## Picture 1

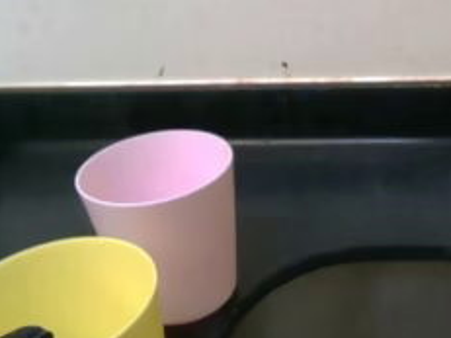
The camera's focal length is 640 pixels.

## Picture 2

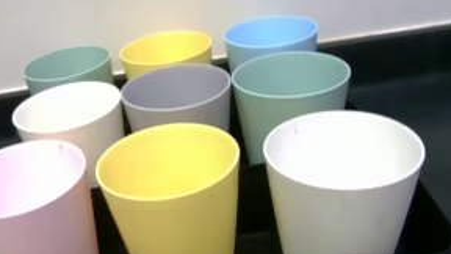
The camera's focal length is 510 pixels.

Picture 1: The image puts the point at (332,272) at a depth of 14.7 inches.
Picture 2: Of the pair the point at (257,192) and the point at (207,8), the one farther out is the point at (207,8).
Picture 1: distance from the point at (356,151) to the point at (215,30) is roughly 5.6 inches
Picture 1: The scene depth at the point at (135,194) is 14.3 inches.
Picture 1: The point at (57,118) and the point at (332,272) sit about 11.2 inches from each other.
